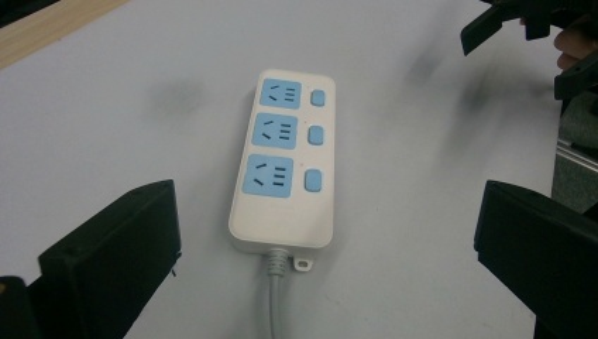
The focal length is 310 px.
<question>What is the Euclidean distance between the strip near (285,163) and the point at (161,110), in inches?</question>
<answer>5.5 in</answer>
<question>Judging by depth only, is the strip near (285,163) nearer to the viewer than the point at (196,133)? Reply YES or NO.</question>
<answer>YES</answer>
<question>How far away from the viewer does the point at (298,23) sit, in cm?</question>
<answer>37.2 cm</answer>
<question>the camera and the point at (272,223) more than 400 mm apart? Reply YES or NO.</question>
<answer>NO</answer>
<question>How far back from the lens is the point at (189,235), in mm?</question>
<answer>223 mm</answer>
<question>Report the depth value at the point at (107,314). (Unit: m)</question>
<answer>0.060 m</answer>
